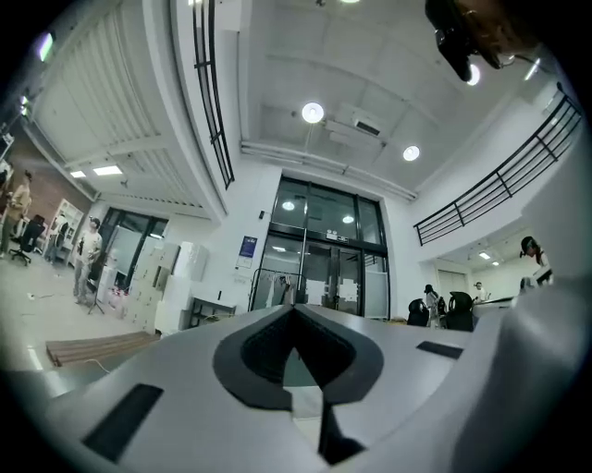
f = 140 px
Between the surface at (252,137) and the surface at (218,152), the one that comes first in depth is the surface at (218,152).
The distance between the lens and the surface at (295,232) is 3.32 m.
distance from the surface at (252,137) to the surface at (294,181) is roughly 1.87 m
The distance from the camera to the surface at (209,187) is 2.05 m.
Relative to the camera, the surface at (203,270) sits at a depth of 2.35 m.
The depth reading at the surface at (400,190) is 4.00 m.
